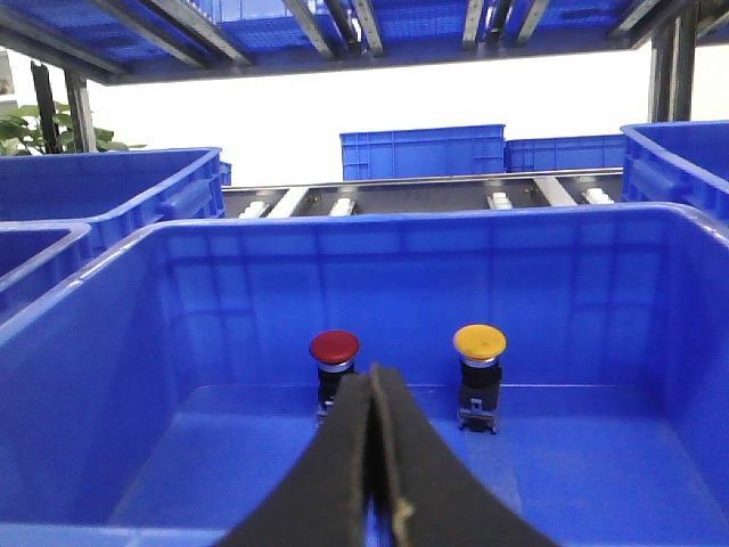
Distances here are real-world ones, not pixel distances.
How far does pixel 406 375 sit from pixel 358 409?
0.411 m

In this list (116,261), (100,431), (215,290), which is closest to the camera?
(100,431)

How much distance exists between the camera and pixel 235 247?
46.7 cm

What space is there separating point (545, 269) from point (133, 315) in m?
0.319

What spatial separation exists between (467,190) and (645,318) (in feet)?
2.268

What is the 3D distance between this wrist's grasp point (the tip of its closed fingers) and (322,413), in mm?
340

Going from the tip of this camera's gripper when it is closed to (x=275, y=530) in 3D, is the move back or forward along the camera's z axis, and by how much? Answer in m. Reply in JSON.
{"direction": "back", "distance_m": 0.052}

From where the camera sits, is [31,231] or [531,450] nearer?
[531,450]

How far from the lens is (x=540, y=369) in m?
0.480

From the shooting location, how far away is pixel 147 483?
0.414 metres

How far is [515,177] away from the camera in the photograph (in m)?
1.107

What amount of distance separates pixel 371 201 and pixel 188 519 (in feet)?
2.711

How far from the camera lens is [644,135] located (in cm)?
71.3

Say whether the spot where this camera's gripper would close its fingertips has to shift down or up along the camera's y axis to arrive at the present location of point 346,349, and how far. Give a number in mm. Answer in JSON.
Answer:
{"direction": "down", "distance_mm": 36}

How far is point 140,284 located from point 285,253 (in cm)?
11.4

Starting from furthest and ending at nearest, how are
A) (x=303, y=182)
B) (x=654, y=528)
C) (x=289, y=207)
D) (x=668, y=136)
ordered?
1. (x=303, y=182)
2. (x=289, y=207)
3. (x=668, y=136)
4. (x=654, y=528)

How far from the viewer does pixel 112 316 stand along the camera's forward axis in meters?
0.396

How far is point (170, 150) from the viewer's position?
79.1 cm

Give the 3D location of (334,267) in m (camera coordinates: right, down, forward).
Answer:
(-0.022, 0.006, 0.463)

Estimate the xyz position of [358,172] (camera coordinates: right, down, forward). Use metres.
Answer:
(-0.008, -0.241, 1.537)

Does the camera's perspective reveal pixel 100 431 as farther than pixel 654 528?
Yes

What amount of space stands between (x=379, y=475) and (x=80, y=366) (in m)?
0.324

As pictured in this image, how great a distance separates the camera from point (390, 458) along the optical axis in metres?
0.081

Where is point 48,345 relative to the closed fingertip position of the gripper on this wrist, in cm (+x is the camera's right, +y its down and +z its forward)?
(-18.6, 1.8, 21.4)

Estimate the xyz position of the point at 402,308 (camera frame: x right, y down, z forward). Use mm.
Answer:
(35, 40, 471)

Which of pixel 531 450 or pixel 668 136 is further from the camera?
pixel 668 136

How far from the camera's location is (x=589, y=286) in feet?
1.467
